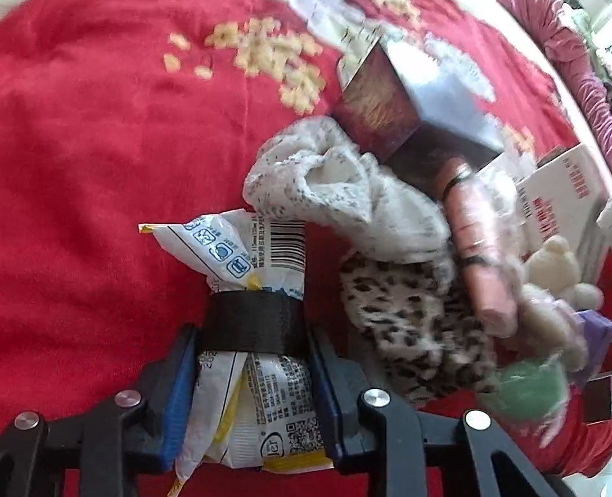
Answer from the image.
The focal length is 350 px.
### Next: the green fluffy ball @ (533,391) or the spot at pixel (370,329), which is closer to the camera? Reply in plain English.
The spot at pixel (370,329) is closest.

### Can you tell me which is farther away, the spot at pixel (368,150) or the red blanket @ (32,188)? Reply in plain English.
That's the spot at pixel (368,150).

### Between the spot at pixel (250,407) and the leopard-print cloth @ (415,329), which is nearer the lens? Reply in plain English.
Closer: the spot at pixel (250,407)

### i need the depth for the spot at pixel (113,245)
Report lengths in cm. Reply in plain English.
Its depth is about 12.5cm.

